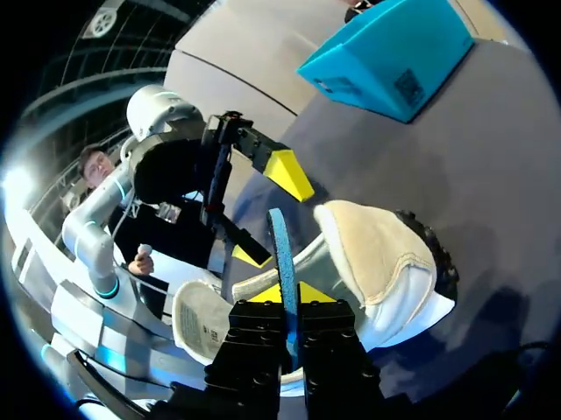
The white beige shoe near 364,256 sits 68 millimeters from the camera.
